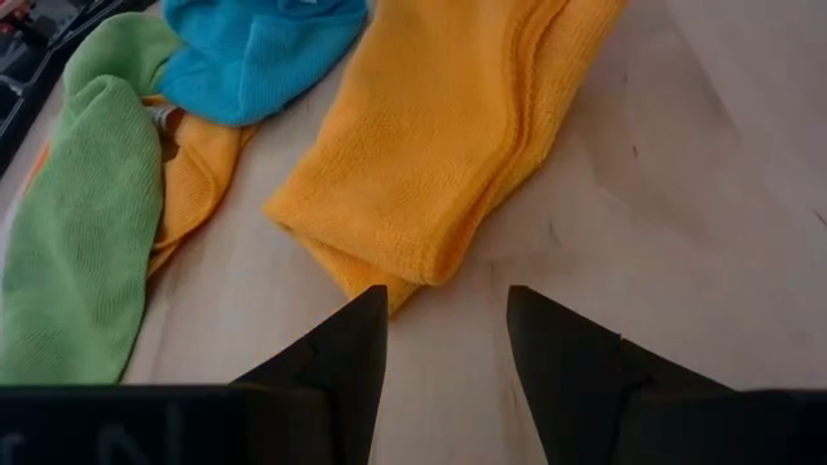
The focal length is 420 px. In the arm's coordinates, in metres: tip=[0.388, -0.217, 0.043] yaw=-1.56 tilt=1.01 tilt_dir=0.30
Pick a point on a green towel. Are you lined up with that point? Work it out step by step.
Green towel: pixel (84, 225)
Where the gripper would land if lowered straight down: (498, 357)
Error right in the picture ~ -0.228 m
Error up in the picture ~ 0.096 m
Picture right, in the arm's axes = (cos(yaw), sin(yaw)) = (cos(-1.56), sin(-1.56)) = (0.011, -1.000)
Picture up, in the arm's axes = (-sin(yaw), cos(yaw)) = (1.000, 0.011)
Move = error right * picture right + error up * picture up = -0.228 * (0.011, -1.000) + 0.096 * (1.000, 0.011) = (0.093, 0.229) m
Goal = tip + move = (0.388, -0.217) + (0.093, 0.229) = (0.481, 0.012) m
Length of the move = sqrt(0.093**2 + 0.229**2) = 0.247 m
Lined up (within 0.02 m)? 0.247 >= 0.02, so no
